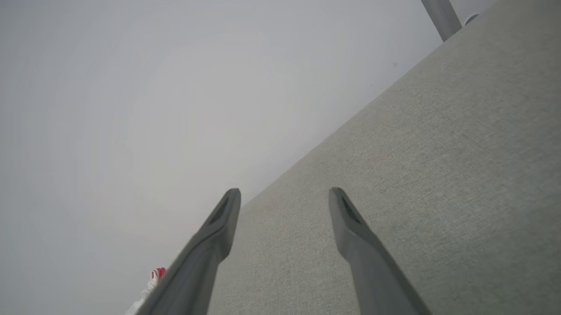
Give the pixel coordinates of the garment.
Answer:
(155, 276)

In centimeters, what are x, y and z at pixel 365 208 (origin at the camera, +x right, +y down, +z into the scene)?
(9.1, 5.6, 23.0)

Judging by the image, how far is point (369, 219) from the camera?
219 millimetres

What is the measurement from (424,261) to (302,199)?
18.1cm

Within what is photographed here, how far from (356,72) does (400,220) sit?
390mm

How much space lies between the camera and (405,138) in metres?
0.246

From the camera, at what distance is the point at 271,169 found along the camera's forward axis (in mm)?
631

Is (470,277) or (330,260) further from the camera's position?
(330,260)

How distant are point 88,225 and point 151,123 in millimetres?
532

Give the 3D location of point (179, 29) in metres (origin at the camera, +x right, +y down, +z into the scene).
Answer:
(-0.215, -0.274, 0.457)

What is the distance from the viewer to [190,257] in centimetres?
7.0

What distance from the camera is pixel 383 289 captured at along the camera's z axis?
0.059 meters

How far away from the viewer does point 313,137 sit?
1.877 feet

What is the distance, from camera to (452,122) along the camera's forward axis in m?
0.210

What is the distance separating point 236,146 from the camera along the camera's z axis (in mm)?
595

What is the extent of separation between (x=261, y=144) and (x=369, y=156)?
1.173 feet

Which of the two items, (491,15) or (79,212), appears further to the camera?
(79,212)

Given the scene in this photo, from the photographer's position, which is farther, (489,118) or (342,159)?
(342,159)
